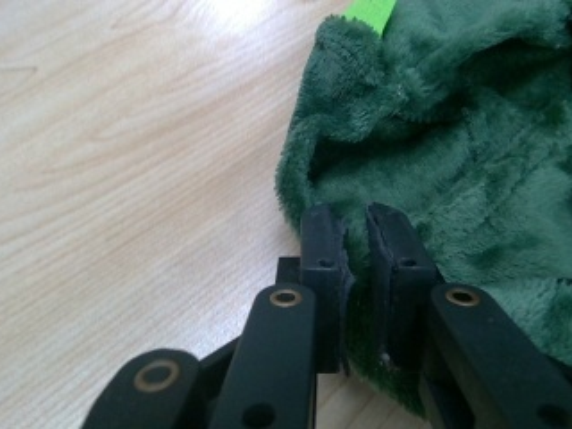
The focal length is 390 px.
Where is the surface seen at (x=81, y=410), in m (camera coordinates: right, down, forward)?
(-0.062, 0.060, 0.122)

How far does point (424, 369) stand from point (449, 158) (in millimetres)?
68

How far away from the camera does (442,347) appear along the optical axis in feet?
0.211

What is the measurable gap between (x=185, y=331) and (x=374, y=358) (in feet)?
0.224

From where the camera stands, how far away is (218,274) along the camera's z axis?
0.137 meters

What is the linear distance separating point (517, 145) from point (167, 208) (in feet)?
0.401

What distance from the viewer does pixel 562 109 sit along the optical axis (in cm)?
11.2

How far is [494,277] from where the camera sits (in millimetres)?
101

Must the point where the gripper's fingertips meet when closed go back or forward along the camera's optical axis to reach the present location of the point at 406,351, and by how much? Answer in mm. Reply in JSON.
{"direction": "back", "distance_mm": 35}

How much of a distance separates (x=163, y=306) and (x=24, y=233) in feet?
0.198

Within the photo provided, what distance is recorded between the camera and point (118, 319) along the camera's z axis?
0.434 feet

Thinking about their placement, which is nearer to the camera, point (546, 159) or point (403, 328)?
point (403, 328)

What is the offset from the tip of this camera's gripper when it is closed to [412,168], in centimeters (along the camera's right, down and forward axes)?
(2.1, -2.1, 0.2)

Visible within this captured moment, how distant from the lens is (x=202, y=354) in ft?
0.415

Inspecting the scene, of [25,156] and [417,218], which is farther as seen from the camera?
[25,156]

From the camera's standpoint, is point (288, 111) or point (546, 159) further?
point (288, 111)

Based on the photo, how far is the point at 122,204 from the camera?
0.149 meters

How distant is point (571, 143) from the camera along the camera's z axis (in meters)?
0.110

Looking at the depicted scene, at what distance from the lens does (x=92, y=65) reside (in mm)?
177

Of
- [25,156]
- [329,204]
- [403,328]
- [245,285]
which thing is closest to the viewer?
[403,328]

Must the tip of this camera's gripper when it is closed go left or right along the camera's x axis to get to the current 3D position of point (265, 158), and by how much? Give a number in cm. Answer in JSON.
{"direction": "left", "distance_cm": 2.5}

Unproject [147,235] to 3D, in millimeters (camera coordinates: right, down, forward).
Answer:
(-50, 7, 144)

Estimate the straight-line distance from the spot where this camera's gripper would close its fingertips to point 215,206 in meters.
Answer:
0.056

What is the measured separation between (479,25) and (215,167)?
10.1 cm

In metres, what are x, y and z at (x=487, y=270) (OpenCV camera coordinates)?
(0.054, 0.015, 0.101)

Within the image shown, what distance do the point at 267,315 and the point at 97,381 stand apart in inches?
3.46

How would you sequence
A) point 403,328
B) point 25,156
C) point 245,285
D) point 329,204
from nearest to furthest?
point 403,328 < point 329,204 < point 245,285 < point 25,156
